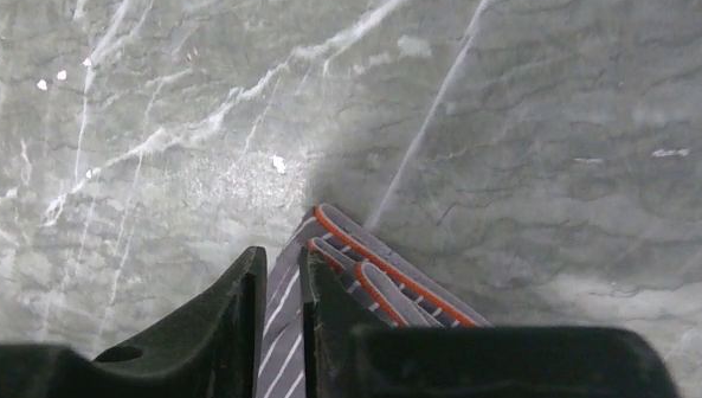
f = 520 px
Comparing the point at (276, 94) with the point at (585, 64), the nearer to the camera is the point at (585, 64).
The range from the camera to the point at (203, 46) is 151 mm.
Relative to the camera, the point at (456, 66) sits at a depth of 135 mm.
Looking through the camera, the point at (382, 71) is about 140 mm away.
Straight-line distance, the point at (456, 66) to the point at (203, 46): 74 mm.
